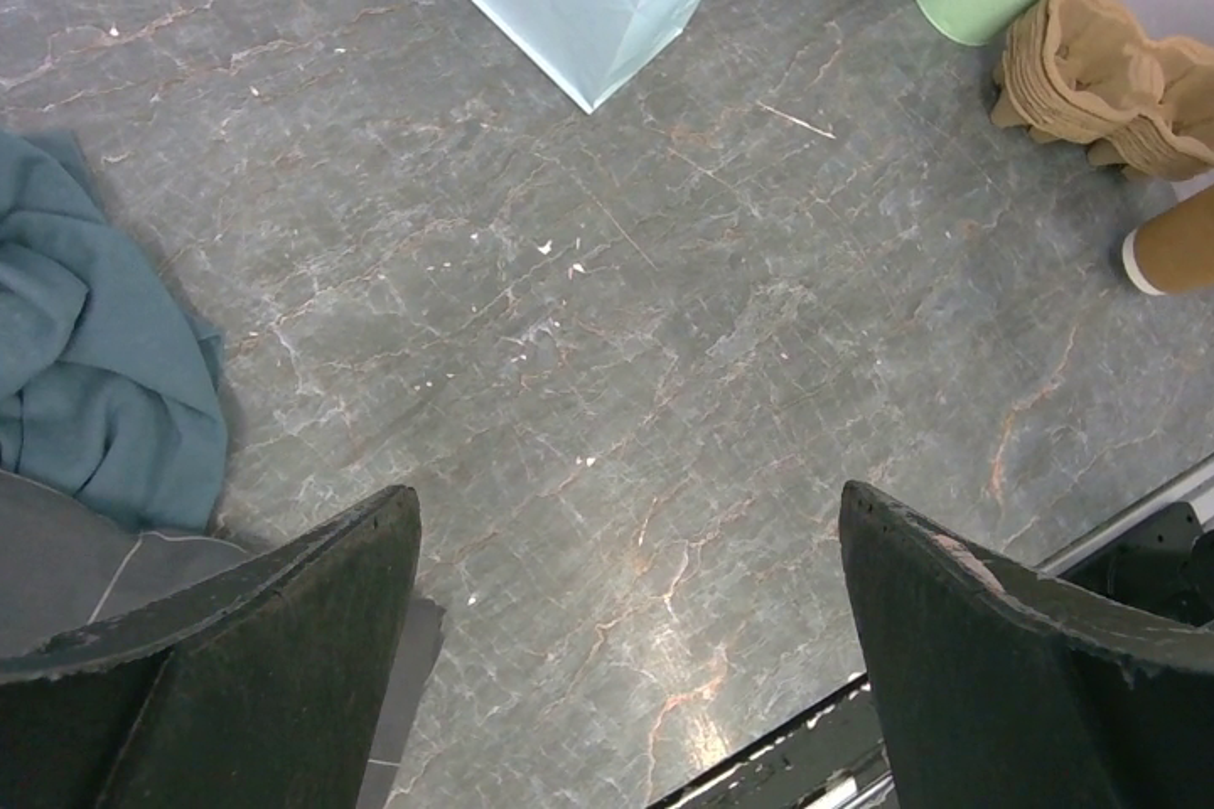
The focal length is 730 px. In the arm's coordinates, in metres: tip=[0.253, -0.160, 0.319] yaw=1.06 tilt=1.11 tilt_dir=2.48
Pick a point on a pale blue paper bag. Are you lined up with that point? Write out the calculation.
Pale blue paper bag: at (590, 41)
Spot straight below the gripper: (482, 539)
Gap right in the picture ≈ 0.047 m
Gap up in the picture ≈ 0.303 m
Picture right, in the arm's axes = (cos(yaw), sin(yaw)) = (cos(1.06), sin(1.06)) = (0.489, 0.872)
Picture up, in the arm's axes = (-sin(yaw), cos(yaw)) = (-0.872, 0.489)
Move = gap right · picture right + gap up · picture up = 0.047 · (0.489, 0.872) + 0.303 · (-0.872, 0.489) = (-0.241, 0.189) m
Target = tip + move = (0.253, -0.160) + (-0.241, 0.189) = (0.012, 0.029) m
Distance to move = √((-0.241)² + 0.189²) = 0.306 m
Lined up (within 0.02 m)? 0.306 ≥ 0.02, so no
